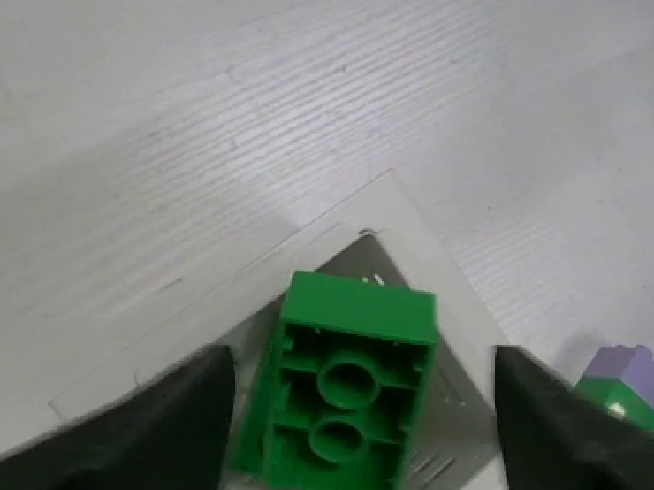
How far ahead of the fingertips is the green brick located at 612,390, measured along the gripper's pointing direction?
About 3.3 inches.
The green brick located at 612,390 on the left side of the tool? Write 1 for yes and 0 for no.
0
